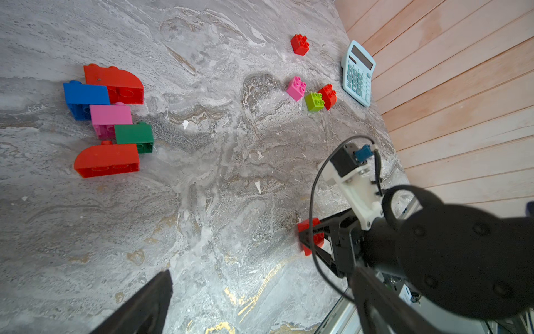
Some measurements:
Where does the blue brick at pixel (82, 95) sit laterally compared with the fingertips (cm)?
Roughly 16.7 cm to the left for the blue brick at pixel (82, 95).
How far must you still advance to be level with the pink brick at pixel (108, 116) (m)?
0.122 m from the fingertips.
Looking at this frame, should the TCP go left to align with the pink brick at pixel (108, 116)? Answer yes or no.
yes
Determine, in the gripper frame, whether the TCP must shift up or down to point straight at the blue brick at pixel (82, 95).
For pointing at the blue brick at pixel (82, 95), the required vertical shift in the gripper frame is up.
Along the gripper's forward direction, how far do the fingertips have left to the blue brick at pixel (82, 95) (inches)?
Estimated 4.9 in.
